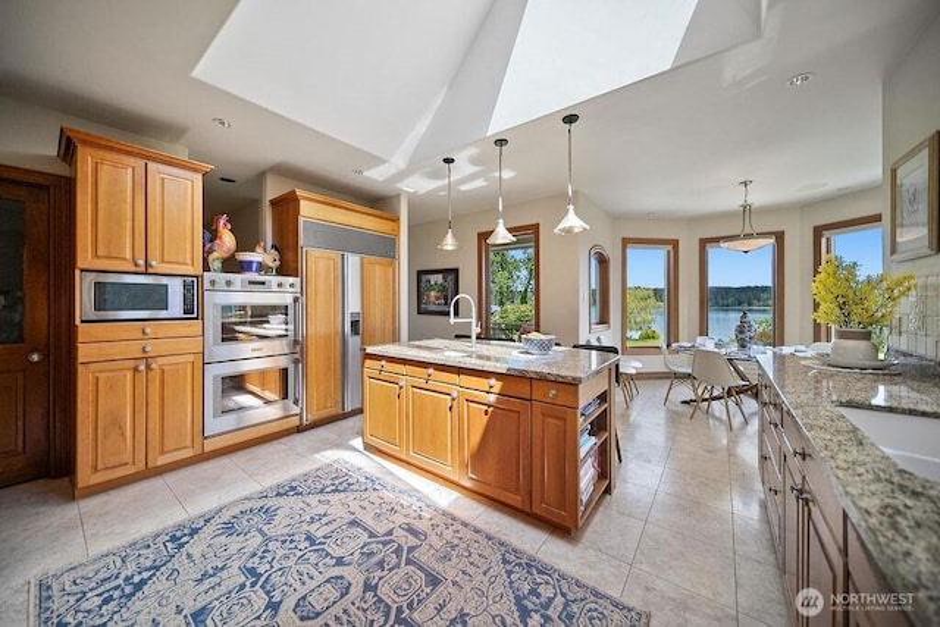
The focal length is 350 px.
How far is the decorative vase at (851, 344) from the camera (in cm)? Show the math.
Edges: (829, 353), (877, 352)
Physical size ≈ 24.5 cm
Size in pixels = √((877 - 829)² + (353 - 352)²) = 48 px
Depth = focal length × physical size / size in pixels = 350 × 24.5 / 48 = 178.6 cm
